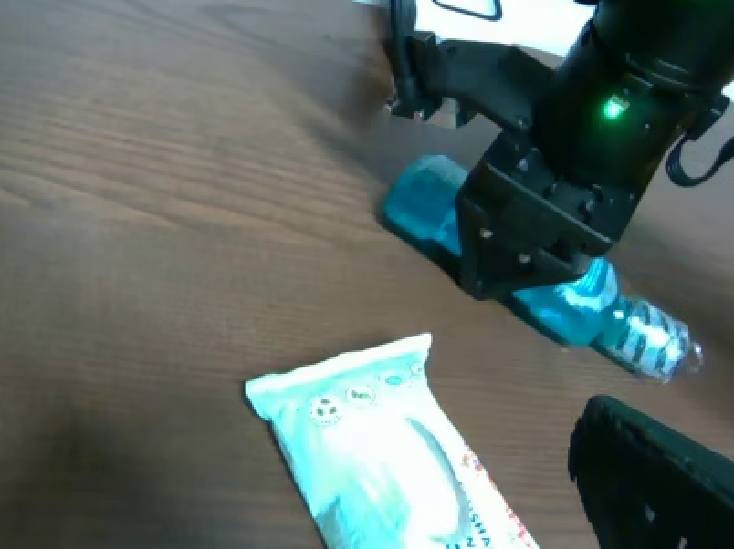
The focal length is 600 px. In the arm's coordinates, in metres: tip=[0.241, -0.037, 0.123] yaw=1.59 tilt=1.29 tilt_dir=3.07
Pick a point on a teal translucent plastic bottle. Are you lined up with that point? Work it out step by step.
Teal translucent plastic bottle: pixel (581, 310)
Where the gripper would land if lowered straight down: below the picture
Gap right in the picture ≈ 0.193 m
Gap up in the picture ≈ 0.146 m
Picture right, in the arm's axes = (cos(yaw), sin(yaw)) = (cos(1.59), sin(1.59)) = (-0.019, 1.000)
Picture up, in the arm's axes = (-sin(yaw), cos(yaw)) = (-1.000, -0.019)
Move = gap right × picture right + gap up × picture up = 0.193 × (-0.019, 1.000) + 0.146 × (-1.000, -0.019) = (-0.150, 0.190) m
Target = tip + move = (0.241, -0.037) + (-0.150, 0.190) = (0.091, 0.153) m
Length of the move = √((-0.150)² + 0.190²) = 0.242 m
Lined up (within 0.02 m)? 0.242 ≥ 0.02, so no
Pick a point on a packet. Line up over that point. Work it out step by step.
Packet: pixel (398, 491)
Where the gripper would land if lowered straight down: below the picture
Gap right in the picture ≈ 0.075 m
Gap up in the picture ≈ 0.040 m
Picture right, in the arm's axes = (cos(yaw), sin(yaw)) = (cos(1.59), sin(1.59)) = (-0.019, 1.000)
Picture up, in the arm's axes = (-sin(yaw), cos(yaw)) = (-1.000, -0.019)
Move = gap right × picture right + gap up × picture up = 0.075 × (-0.019, 1.000) + 0.040 × (-1.000, -0.019) = (-0.041, 0.074) m
Target = tip + move = (0.241, -0.037) + (-0.041, 0.074) = (0.200, 0.037) m
Length of the move = √((-0.041)² + 0.074²) = 0.085 m
Already lined up (within 0.02 m)? 0.085 ≥ 0.02, so no
